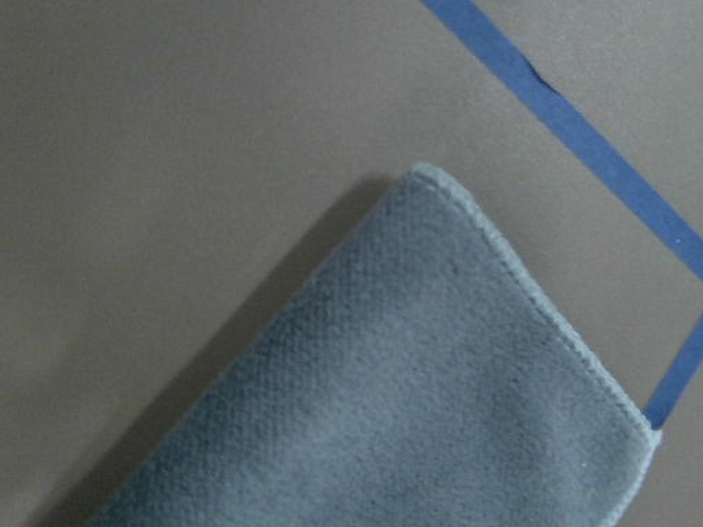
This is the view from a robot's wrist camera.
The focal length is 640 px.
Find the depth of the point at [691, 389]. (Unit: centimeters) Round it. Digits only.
19
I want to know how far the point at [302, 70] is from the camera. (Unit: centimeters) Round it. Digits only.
15
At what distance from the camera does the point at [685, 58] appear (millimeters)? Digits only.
176
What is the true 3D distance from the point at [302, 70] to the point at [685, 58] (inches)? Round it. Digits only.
4
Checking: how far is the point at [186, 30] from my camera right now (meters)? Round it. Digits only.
0.14
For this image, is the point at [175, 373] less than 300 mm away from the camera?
Yes.
